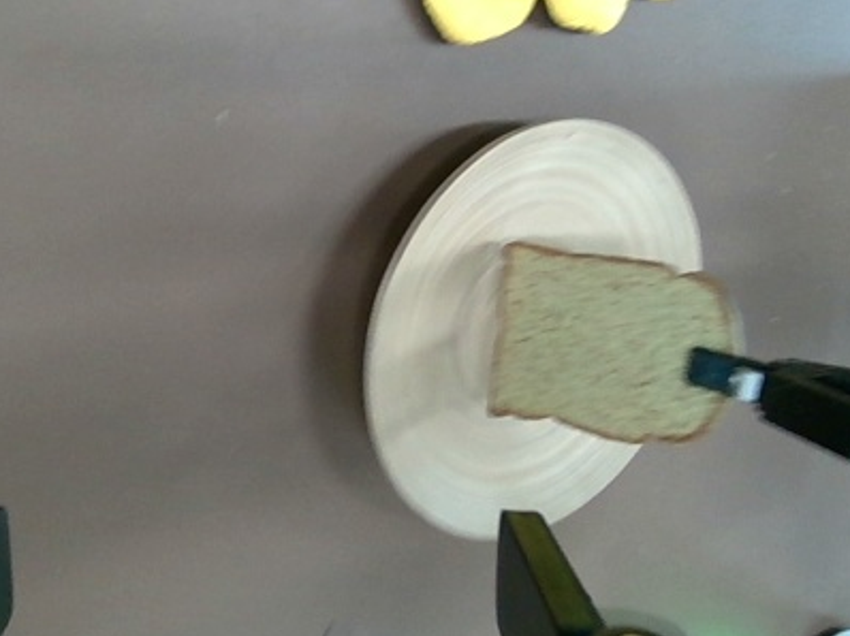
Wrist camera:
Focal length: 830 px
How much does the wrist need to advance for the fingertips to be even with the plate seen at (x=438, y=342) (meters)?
0.391 m
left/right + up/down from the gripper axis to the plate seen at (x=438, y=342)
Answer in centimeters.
9.9 cm to the right, 3.7 cm down
